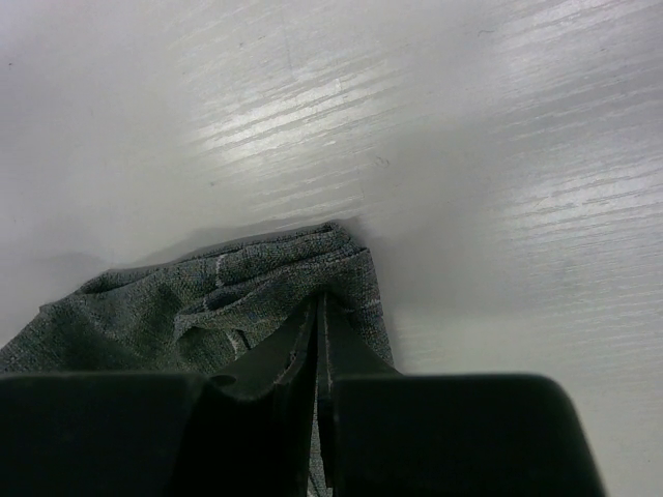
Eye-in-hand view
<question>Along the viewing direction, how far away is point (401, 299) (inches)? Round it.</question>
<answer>Around 6in.</answer>
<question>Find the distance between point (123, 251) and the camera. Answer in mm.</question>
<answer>Close to 172mm.</answer>
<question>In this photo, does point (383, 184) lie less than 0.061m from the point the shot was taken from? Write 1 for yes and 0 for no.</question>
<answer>0</answer>
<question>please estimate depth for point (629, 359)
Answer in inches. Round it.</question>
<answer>Somewhere near 6in.</answer>
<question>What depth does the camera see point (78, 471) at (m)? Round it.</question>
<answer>Around 0.03m.</answer>
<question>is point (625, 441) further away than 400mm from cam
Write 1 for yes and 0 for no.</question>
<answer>0</answer>
